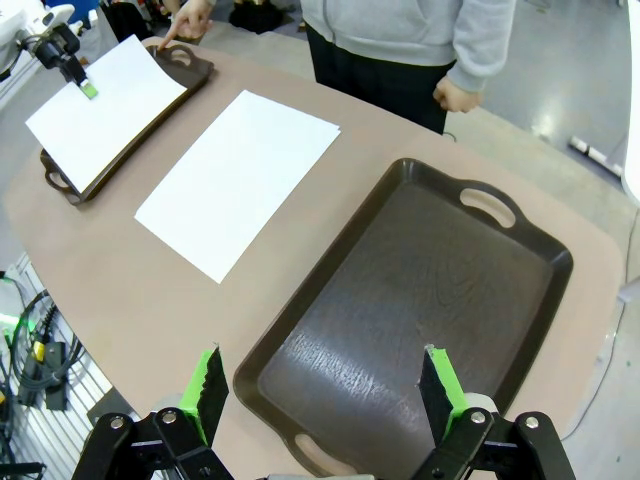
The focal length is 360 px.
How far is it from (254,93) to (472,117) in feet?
4.579

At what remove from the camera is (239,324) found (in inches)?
17.76

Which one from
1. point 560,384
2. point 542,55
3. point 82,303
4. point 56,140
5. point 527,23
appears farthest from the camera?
point 527,23

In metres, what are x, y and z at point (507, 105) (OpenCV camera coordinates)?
(0.982, -0.773, 1.645)

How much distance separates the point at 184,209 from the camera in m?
0.533

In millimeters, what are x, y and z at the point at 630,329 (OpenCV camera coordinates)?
(1329, 341, 1123)

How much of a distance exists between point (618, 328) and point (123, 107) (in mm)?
1849

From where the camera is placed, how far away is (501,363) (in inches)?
15.15

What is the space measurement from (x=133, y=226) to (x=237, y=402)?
1.082ft

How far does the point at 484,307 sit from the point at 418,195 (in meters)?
0.177

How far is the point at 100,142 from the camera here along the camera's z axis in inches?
23.43

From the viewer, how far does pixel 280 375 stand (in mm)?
416

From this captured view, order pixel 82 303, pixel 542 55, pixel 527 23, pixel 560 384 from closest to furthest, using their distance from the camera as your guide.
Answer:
pixel 560 384
pixel 82 303
pixel 542 55
pixel 527 23

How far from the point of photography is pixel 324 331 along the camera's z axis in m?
0.430

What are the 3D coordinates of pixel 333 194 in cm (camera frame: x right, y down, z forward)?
(1.5, -7.9, 50.8)

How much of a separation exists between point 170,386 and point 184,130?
0.439m

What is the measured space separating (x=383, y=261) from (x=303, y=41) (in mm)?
2069

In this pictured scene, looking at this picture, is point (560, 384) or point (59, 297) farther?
point (59, 297)

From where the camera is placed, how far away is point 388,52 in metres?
0.597

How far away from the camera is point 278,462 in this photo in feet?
1.236

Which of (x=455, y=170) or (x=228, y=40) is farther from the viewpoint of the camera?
(x=228, y=40)

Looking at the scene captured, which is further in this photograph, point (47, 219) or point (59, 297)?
point (47, 219)

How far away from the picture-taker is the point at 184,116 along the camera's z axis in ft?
2.025
